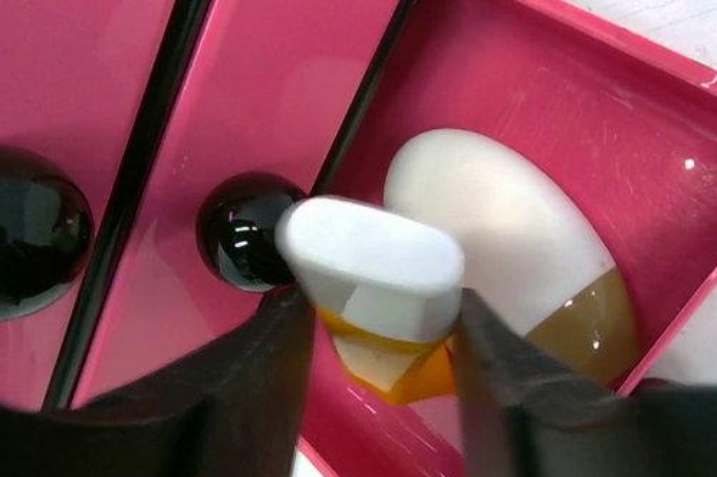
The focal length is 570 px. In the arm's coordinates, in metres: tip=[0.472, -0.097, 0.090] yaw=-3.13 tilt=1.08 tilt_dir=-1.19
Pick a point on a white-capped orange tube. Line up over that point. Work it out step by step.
White-capped orange tube: pixel (369, 262)
Going straight down, the gripper lands at: (381, 298)
Error right in the image ≈ 0.020 m, after correcting for the viewing angle (in raw pixels, the point is left of the landing spot)
Error up in the image ≈ 0.009 m
Image right, in the arm's axes = (cos(yaw), sin(yaw)) = (cos(-3.13), sin(-3.13)) = (-1.000, -0.012)
Image up, in the arm's axes = (-sin(yaw), cos(yaw)) = (0.012, -1.000)
Move = error right * image right + error up * image up = 0.020 * (-1.000, -0.012) + 0.009 * (0.012, -1.000) = (-0.020, -0.009) m
Target = tip + move = (0.472, -0.097) + (-0.020, -0.009) = (0.452, -0.106) m
Distance to move = sqrt((-0.020)^2 + (-0.009)^2) = 0.022 m
Lined up before moving (within 0.02 m)? 0.022 >= 0.02, so no
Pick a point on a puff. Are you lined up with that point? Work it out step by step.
Puff: pixel (496, 227)
Going straight down, the gripper lands at: (381, 298)
Error right in the image ≈ 0.018 m
Error up in the image ≈ 0.021 m
Image right, in the arm's axes = (cos(yaw), sin(yaw)) = (cos(-3.13), sin(-3.13)) = (-1.000, -0.012)
Image up, in the arm's axes = (-sin(yaw), cos(yaw)) = (0.012, -1.000)
Move = error right * image right + error up * image up = 0.018 * (-1.000, -0.012) + 0.021 * (0.012, -1.000) = (-0.018, -0.021) m
Target = tip + move = (0.472, -0.097) + (-0.018, -0.021) = (0.454, -0.118) m
Distance to move = sqrt((-0.018)^2 + (-0.021)^2) = 0.028 m
Lined up (within 0.02 m)? 0.028 >= 0.02, so no
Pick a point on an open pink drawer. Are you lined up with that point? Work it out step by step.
Open pink drawer: pixel (643, 101)
Going straight down, the gripper lands at: (381, 298)
Error right in the image ≈ 0.057 m
Error up in the image ≈ 0.058 m
Image right, in the arm's axes = (cos(yaw), sin(yaw)) = (cos(-3.13), sin(-3.13)) = (-1.000, -0.012)
Image up, in the arm's axes = (-sin(yaw), cos(yaw)) = (0.012, -1.000)
Move = error right * image right + error up * image up = 0.057 * (-1.000, -0.012) + 0.058 * (0.012, -1.000) = (-0.056, -0.059) m
Target = tip + move = (0.472, -0.097) + (-0.056, -0.059) = (0.416, -0.156) m
Distance to move = sqrt((-0.056)^2 + (-0.059)^2) = 0.081 m
Lined up (within 0.02 m)? 0.081 >= 0.02, so no
